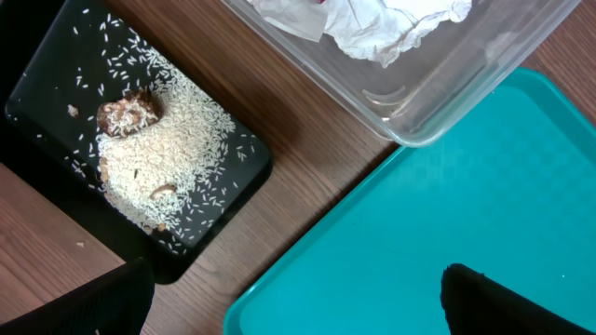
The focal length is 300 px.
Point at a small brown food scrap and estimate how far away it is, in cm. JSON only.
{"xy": [127, 115], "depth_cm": 28.4}
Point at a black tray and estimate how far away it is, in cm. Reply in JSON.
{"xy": [40, 128], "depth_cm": 32.1}
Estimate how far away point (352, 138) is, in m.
0.300
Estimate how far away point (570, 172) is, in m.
0.287
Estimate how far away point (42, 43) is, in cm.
30.3
